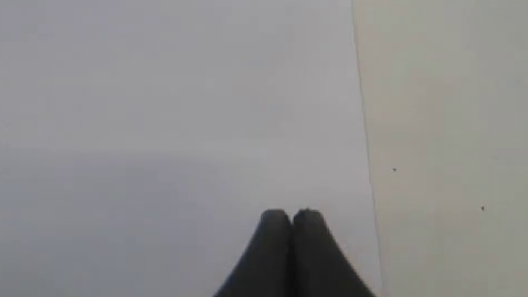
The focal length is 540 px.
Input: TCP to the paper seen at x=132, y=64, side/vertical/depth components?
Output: Approximately 4.6 centimeters left, 2.8 centimeters up and 5.1 centimeters forward.
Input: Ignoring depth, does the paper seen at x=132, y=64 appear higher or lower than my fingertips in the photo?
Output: In the photo, the paper seen at x=132, y=64 appears higher than the fingertips.
